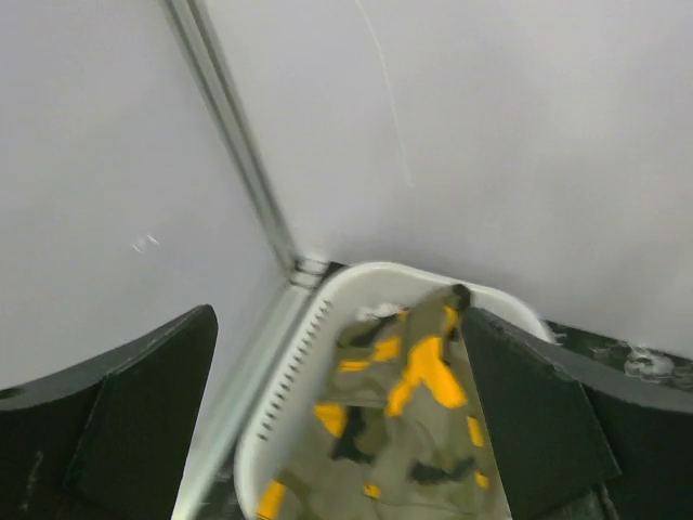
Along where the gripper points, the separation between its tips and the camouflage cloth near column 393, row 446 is 5.0 cm.
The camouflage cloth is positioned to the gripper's right.
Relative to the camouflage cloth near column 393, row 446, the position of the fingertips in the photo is higher.
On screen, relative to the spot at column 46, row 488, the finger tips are higher.
